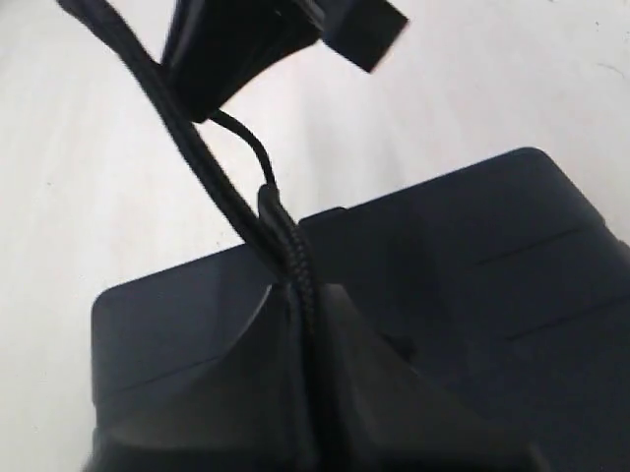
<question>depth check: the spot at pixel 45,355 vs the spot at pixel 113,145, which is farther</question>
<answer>spot at pixel 113,145</answer>
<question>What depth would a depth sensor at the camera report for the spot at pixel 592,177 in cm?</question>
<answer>33.3</answer>
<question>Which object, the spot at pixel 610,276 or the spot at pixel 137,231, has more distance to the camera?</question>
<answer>spot at pixel 137,231</answer>
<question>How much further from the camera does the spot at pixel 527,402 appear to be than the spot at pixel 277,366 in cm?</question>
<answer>11.7</answer>
